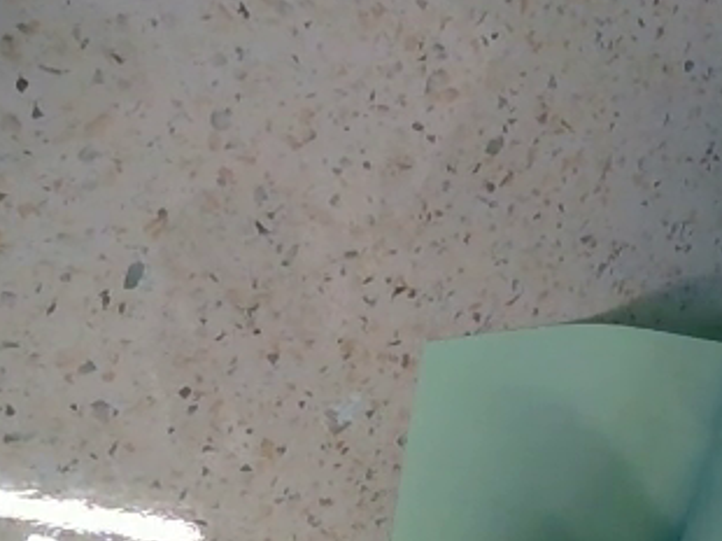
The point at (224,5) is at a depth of 16.3 cm.
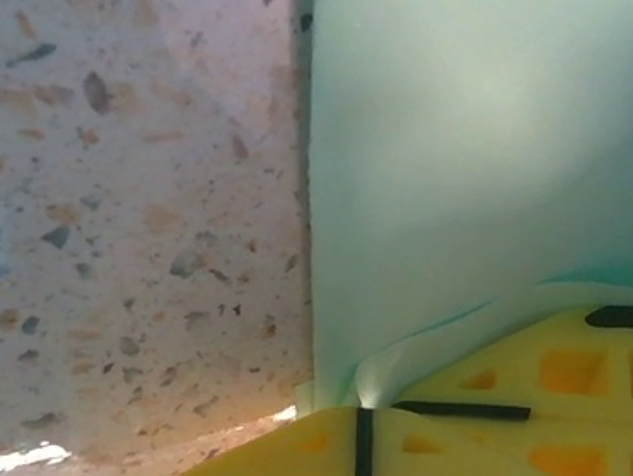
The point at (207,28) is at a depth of 6.1 cm.
